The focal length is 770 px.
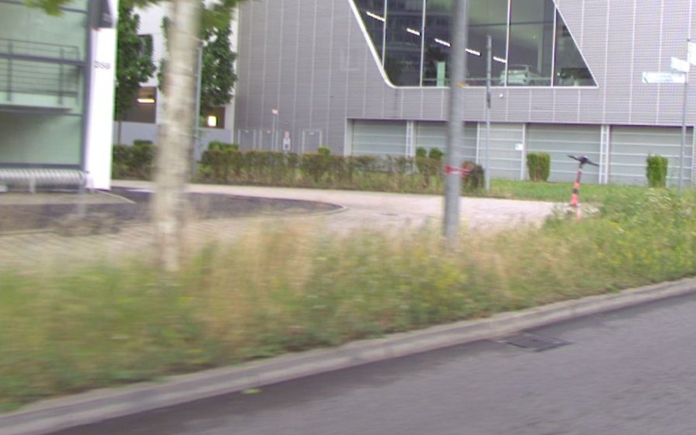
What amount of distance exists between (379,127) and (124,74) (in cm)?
1534

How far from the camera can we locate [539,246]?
31.8 ft

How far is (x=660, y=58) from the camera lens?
119 ft

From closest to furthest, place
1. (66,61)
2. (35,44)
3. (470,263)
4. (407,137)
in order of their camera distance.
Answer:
(470,263) → (66,61) → (35,44) → (407,137)

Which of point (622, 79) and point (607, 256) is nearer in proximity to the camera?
point (607, 256)

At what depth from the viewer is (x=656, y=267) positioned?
8.83 metres

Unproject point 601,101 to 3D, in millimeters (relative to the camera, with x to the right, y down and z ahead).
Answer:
(12381, -5432, 36901)

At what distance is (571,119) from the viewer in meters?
37.8

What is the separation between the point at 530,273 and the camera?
26.6 feet

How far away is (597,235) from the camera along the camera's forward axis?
10.1 metres

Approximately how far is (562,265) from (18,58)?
1331 cm

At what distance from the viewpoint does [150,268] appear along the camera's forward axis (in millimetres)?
6168

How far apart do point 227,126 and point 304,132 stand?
6047mm

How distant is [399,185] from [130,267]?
51.7 ft

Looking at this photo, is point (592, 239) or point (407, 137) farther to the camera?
point (407, 137)

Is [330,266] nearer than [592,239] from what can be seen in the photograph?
Yes

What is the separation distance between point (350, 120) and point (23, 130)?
90.9ft

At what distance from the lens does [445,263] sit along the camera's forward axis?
24.8 ft

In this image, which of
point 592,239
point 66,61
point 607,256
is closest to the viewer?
point 607,256

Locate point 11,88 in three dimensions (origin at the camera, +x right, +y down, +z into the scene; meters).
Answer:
(-8.33, -3.10, 19.00)

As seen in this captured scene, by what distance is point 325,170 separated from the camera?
22.5 metres

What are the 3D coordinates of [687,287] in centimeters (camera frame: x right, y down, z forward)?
(385, 75, 873)

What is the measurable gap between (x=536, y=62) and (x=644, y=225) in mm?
58601
